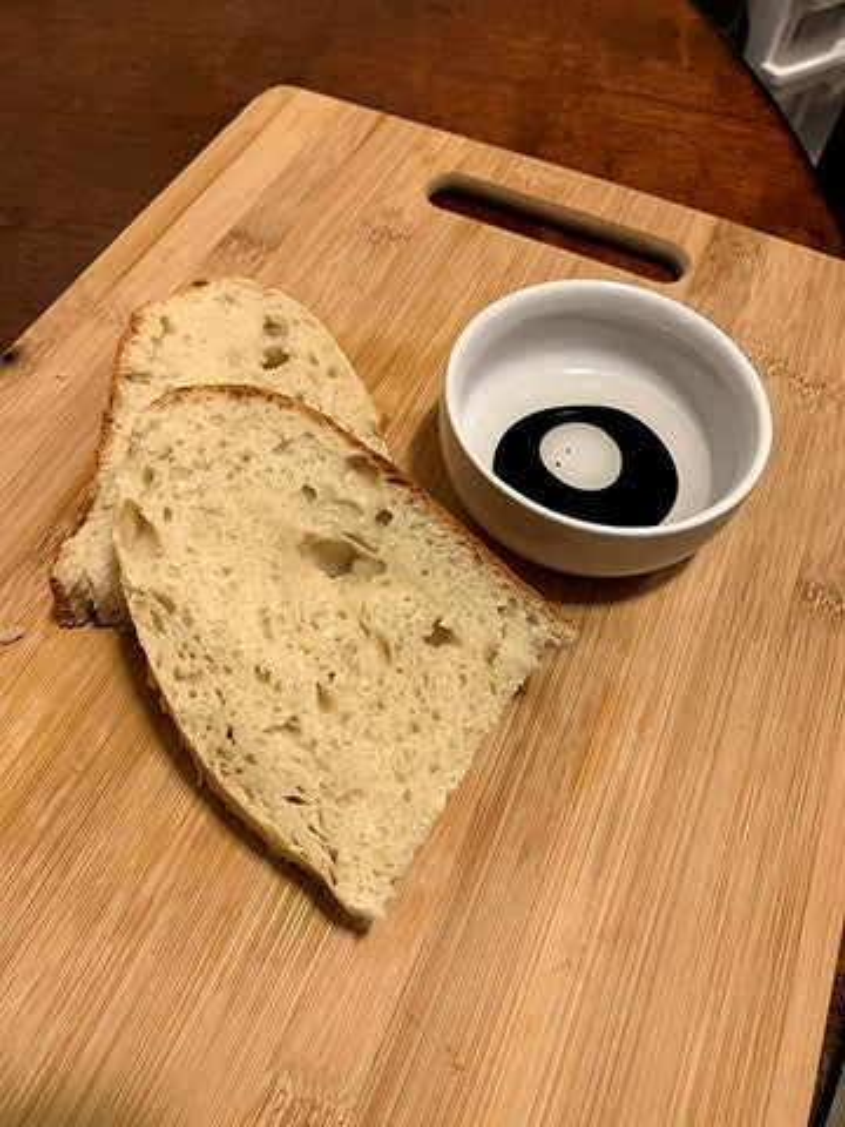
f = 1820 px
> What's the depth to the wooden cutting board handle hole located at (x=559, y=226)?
It's 56.6 cm away.
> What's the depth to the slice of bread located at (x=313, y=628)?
It's 44.8 cm away.
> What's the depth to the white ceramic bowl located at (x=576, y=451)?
It's 48.5 cm away.
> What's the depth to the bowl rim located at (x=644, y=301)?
It's 50.3 cm away.
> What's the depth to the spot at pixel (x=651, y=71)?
It's 63.1 cm away.
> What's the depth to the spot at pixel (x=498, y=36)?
It's 64.6 cm away.
